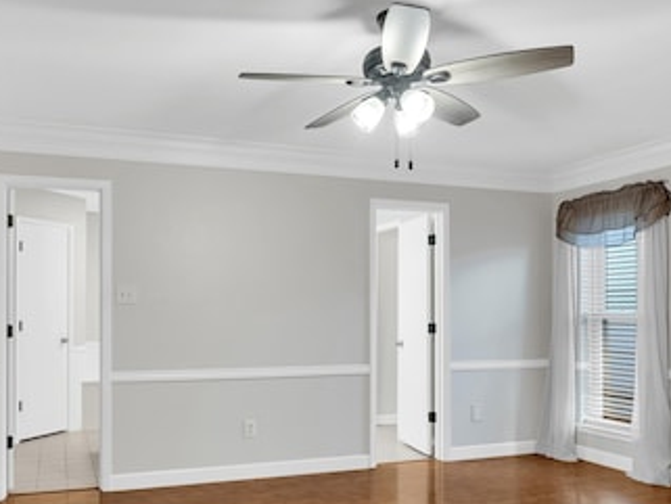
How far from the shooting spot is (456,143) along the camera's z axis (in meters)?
4.84

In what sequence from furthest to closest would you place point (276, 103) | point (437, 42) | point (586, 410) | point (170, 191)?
point (586, 410), point (170, 191), point (276, 103), point (437, 42)

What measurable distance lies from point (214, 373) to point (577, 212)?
3.20 meters

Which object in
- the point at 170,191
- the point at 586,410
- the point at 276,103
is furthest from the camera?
the point at 586,410

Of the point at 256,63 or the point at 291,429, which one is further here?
the point at 291,429

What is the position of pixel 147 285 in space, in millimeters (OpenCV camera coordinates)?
(-1323, 236, 4417)

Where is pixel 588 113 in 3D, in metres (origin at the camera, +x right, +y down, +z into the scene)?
(1.50, -0.81, 4.27)

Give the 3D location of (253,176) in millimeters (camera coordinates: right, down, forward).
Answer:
(-621, -544, 4856)

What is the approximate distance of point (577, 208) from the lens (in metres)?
5.60

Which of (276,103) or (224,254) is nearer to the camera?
(276,103)

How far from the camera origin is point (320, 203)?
5.07 meters

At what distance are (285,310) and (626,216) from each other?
2.62 meters

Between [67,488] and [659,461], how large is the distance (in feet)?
13.7

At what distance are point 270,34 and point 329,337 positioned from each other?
2.64 metres

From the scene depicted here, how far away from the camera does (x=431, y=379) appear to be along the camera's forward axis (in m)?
5.54

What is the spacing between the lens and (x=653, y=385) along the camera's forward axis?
192 inches

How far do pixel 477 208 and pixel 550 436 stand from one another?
2003mm

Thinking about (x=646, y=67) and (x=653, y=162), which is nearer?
(x=646, y=67)

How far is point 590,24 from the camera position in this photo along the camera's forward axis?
3.02 metres

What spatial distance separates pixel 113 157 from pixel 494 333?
3.40 metres

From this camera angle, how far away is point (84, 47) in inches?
117

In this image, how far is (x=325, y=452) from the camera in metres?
4.90

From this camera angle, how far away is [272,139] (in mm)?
4613
